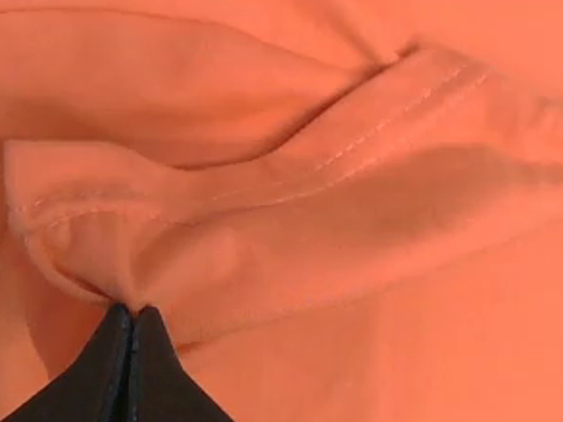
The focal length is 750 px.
real distance the spot at <318, 292> to the spot at <170, 12> (inches)	4
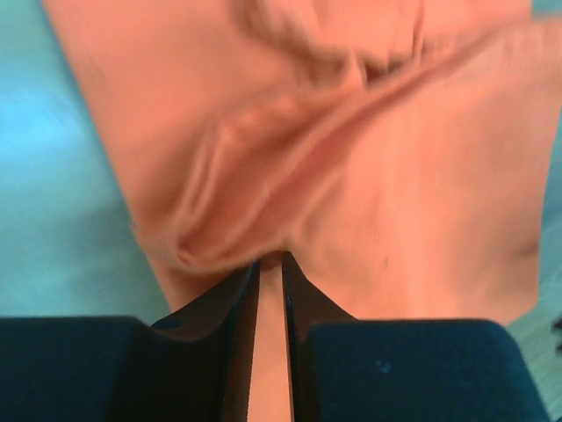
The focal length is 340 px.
real distance the spot at <342, 397> to the spot at <104, 301> (inches)	5
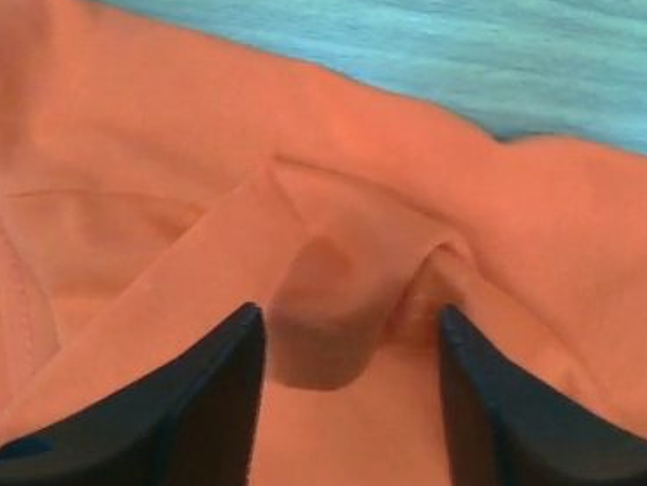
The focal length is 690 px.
real distance the spot at <232, 341> to the spot at <348, 186> (inches)	3
